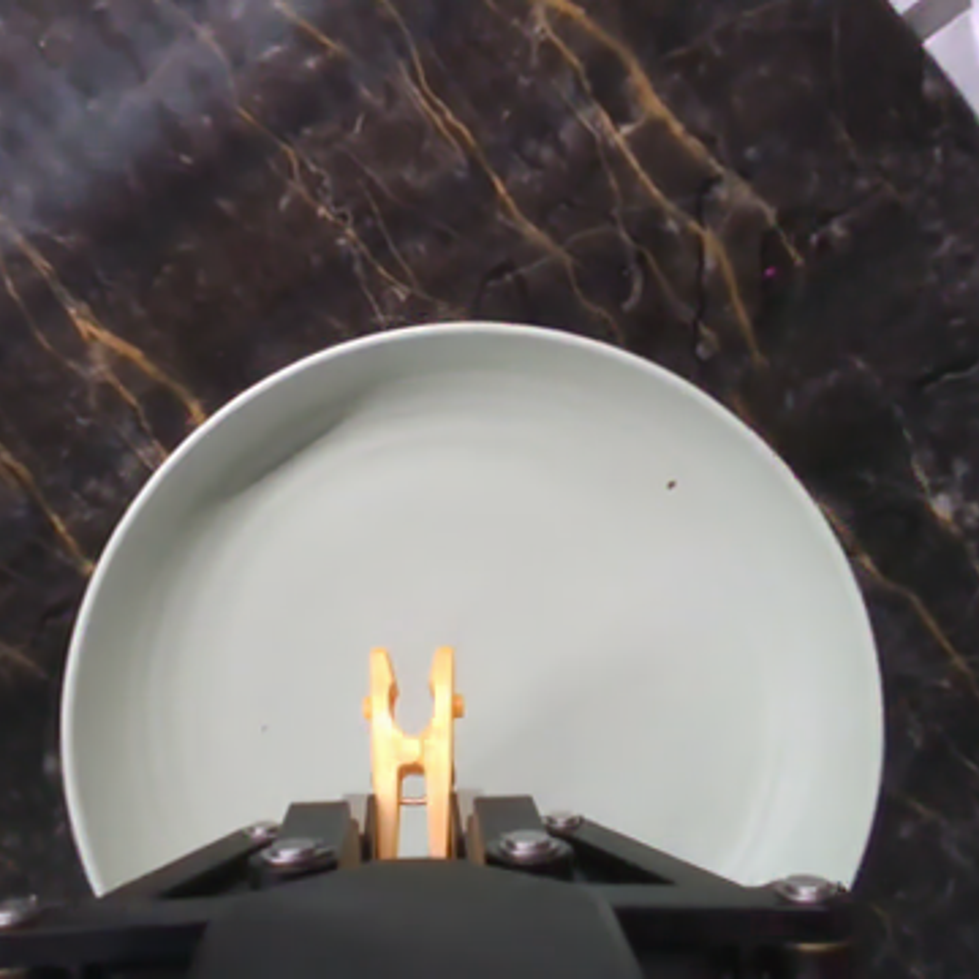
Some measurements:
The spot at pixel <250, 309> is 0.0 centimeters above the work surface.
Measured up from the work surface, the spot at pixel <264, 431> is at 2.0 centimeters.
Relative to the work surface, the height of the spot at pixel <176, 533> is 1.8 centimeters.
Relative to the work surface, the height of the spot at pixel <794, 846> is 1.7 centimeters.
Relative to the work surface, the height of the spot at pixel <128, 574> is 2.5 centimeters.
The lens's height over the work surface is 32.3 centimeters.
